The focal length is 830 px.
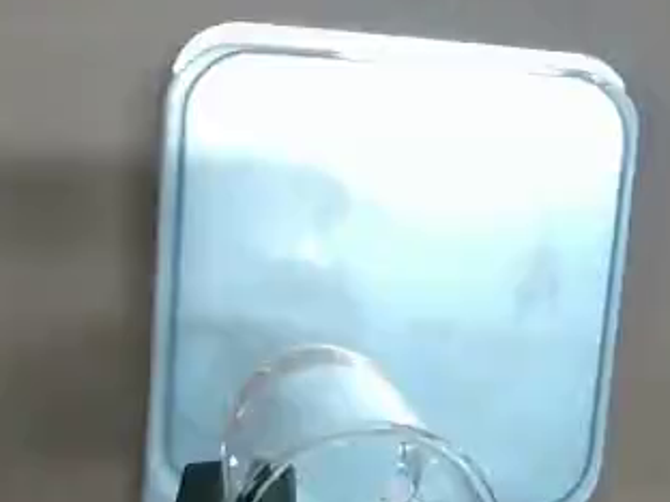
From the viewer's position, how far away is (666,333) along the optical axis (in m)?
0.302

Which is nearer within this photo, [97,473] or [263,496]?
[263,496]

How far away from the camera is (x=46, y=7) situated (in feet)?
0.854

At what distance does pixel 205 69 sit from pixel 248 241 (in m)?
0.052

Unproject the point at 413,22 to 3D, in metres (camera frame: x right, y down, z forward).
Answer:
(0.026, -0.076, 0.275)

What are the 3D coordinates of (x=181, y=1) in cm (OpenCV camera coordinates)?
(-5.0, -8.2, 26.5)

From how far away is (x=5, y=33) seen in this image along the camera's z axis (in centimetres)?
26.0

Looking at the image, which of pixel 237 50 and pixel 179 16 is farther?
pixel 179 16

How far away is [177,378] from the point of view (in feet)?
0.826

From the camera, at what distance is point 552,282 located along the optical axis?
0.847ft

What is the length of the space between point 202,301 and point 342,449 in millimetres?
75

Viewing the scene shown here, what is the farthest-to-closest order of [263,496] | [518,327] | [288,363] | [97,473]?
[97,473]
[518,327]
[288,363]
[263,496]

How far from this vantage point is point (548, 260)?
25.7cm

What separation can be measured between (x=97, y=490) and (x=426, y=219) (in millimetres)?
147

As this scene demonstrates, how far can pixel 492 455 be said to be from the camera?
0.878 feet

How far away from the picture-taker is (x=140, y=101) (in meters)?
0.268

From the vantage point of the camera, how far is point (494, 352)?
0.260 m

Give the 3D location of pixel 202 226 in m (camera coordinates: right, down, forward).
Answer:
(-0.039, -0.007, 0.244)

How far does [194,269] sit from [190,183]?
0.026 metres

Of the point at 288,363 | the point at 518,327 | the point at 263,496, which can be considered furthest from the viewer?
the point at 518,327

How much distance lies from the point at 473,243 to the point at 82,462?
0.152 metres

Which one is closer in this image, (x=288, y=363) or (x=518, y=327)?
(x=288, y=363)

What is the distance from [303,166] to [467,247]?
0.180 feet
